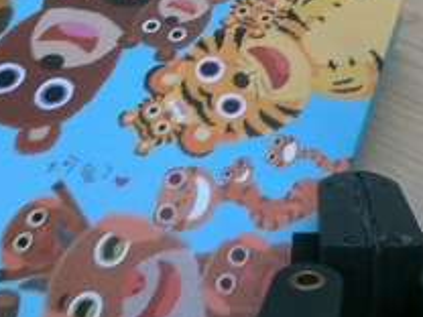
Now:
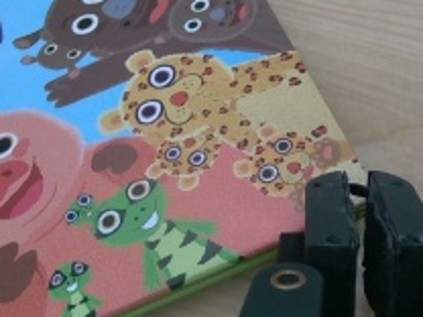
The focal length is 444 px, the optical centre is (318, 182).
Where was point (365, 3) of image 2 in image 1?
out of view
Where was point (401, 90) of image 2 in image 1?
out of view
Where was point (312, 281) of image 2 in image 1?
on the gripper
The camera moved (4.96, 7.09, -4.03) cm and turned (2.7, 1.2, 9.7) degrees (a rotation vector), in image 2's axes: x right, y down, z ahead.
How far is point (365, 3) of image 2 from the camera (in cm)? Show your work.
Same point in image 1: out of view, so can't triangulate
Depth: about 17.2 cm
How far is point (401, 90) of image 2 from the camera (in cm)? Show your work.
Same point in image 1: out of view, so can't triangulate
Depth: about 15.0 cm
